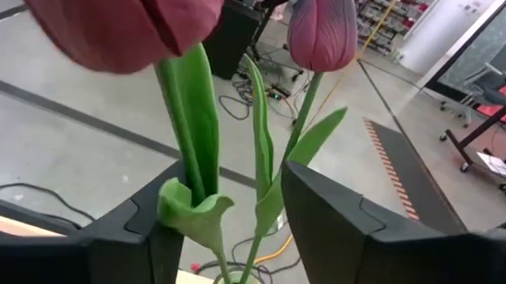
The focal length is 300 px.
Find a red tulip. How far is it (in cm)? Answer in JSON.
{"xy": [321, 31], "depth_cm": 12.2}
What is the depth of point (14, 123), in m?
1.448
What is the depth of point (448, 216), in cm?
233.4
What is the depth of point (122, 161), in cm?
152.9
